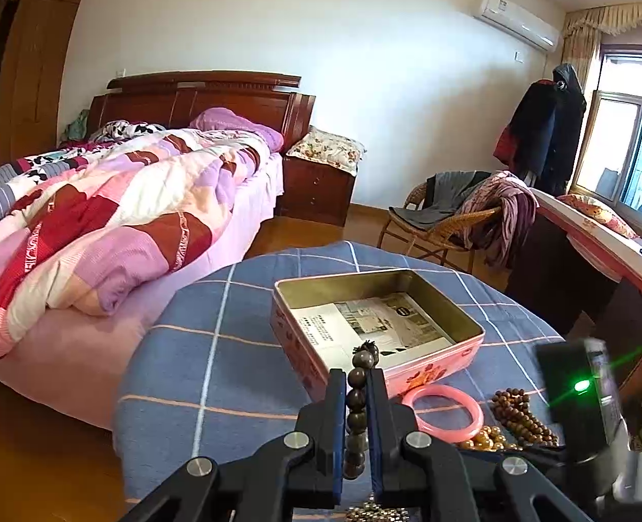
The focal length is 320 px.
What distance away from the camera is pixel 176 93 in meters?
2.098

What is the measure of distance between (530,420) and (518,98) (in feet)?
9.824

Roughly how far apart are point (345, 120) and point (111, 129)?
182.8 centimetres

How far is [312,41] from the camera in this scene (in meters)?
2.080

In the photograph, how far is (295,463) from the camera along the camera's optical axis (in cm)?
6.5

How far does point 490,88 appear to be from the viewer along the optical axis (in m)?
2.160

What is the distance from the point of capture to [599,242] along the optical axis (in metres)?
0.939

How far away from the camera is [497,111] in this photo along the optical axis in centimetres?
224.7

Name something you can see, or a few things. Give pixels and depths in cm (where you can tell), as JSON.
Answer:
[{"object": "dark bead bracelet", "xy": [357, 405]}, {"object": "dark desk", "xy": [604, 281]}, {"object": "open pink tin", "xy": [430, 369], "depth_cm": 27.3}, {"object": "bed", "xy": [93, 230]}]

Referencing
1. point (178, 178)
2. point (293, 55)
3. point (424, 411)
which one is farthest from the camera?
point (293, 55)

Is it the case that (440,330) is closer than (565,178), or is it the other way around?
(440,330)

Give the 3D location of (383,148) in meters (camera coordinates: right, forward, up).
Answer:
(0.493, 2.460, 0.939)

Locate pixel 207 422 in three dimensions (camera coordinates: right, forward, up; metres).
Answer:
(-0.091, 0.208, -0.120)

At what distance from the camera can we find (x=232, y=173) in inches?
45.33

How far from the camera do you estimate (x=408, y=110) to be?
7.573ft

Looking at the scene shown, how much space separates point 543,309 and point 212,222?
1.702 meters

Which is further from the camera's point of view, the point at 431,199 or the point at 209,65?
the point at 209,65

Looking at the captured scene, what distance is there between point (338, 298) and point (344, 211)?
1990 millimetres
